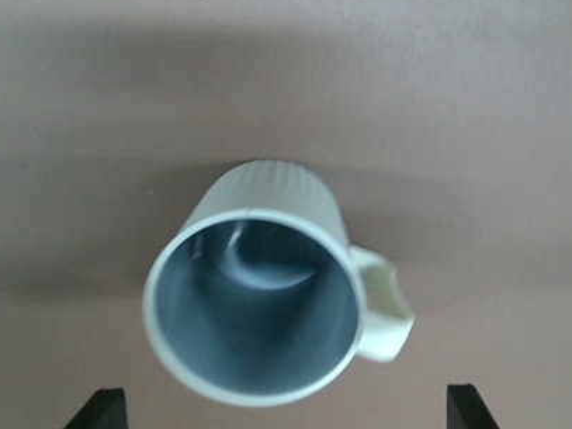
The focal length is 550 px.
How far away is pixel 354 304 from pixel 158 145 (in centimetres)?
12.9

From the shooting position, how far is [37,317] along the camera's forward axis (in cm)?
31.0

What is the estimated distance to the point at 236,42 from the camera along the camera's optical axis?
0.848 feet

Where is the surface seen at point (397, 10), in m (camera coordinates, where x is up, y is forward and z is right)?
(0.097, 0.251, 0.053)

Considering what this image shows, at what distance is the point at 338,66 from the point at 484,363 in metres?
0.190

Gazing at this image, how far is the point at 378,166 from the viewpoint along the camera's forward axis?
0.276 metres

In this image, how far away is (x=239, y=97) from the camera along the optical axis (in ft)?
0.876

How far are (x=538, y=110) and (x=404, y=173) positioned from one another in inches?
2.95

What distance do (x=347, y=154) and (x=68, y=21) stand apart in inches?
5.79

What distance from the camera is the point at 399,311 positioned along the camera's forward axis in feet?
0.850

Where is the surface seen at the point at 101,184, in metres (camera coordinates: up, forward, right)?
(0.015, 0.284, -0.093)

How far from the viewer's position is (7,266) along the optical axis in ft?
0.985

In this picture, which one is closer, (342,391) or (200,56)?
(200,56)

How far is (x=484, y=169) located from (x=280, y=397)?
15.4cm

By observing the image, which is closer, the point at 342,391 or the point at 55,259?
the point at 55,259

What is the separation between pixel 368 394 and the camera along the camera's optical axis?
321mm

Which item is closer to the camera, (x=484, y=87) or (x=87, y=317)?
(x=484, y=87)

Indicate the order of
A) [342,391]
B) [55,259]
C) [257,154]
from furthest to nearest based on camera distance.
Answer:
[342,391] → [55,259] → [257,154]

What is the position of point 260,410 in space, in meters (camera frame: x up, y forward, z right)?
(-0.115, 0.327, -0.014)

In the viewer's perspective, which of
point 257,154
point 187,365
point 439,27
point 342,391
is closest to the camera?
point 187,365

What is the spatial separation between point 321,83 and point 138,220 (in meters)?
0.118

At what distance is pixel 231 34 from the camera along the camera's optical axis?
25.7 centimetres

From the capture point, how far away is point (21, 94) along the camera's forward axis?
27.0cm
